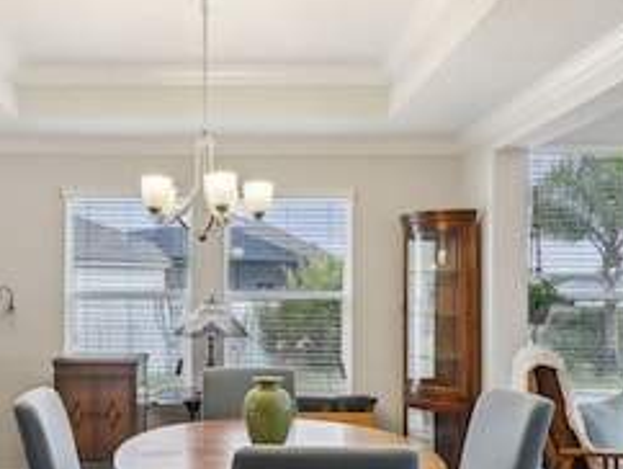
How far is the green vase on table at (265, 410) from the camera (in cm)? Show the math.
Edges: (270, 374), (270, 446)
Real size ≈ 25.0 cm
Apparent size = 446 - 374 = 72 px
Focal length ≈ 790 px
Distance from the camera = focal length · real size / apparent size = 790 · 25.0 / 72 = 274.3 cm
